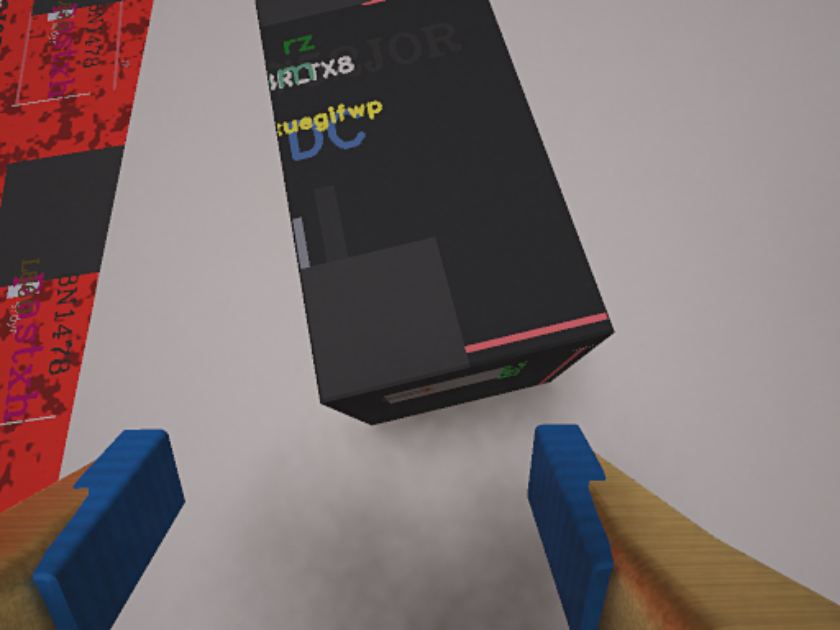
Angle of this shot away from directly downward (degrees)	18°
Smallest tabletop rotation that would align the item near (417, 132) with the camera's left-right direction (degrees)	77°
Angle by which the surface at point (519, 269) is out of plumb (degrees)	90°
